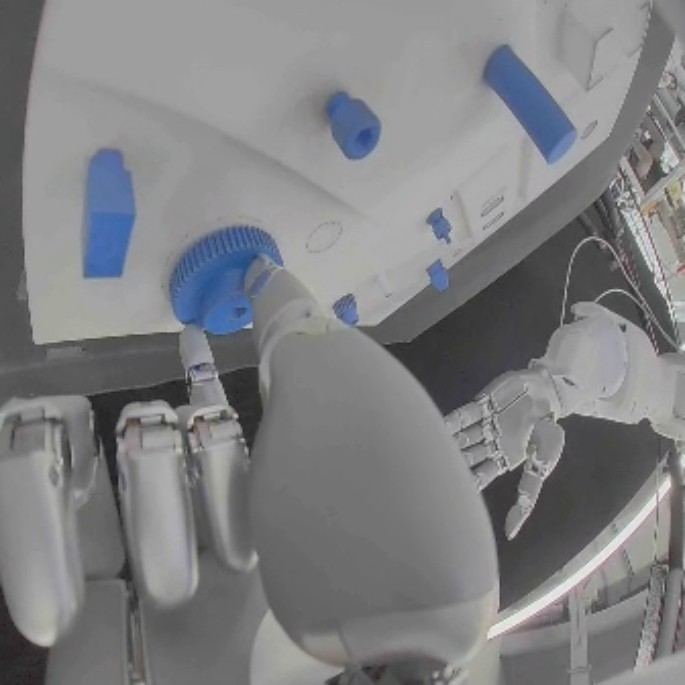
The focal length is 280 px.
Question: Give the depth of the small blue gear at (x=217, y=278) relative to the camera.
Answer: 0.122 meters

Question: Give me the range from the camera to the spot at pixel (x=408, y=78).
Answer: 0.079 meters

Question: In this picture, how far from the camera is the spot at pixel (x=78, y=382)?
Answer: 0.131 meters

